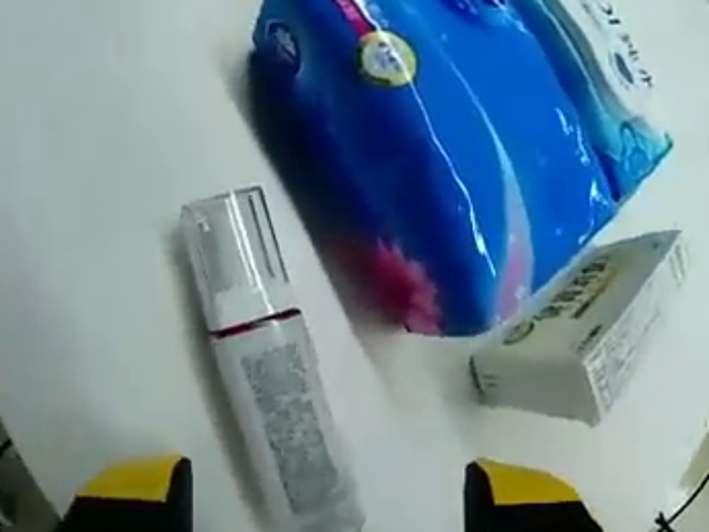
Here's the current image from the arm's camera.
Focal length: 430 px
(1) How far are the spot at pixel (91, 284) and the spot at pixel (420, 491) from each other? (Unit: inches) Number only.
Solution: 6.3
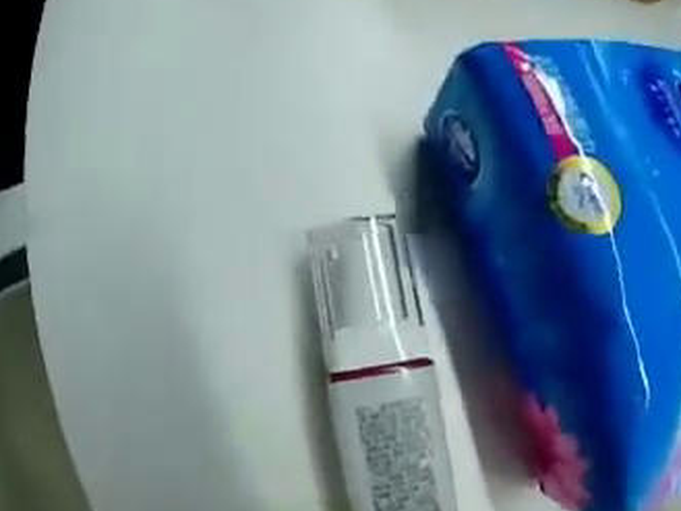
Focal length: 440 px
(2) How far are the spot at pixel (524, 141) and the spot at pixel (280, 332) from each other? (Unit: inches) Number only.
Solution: 3.5
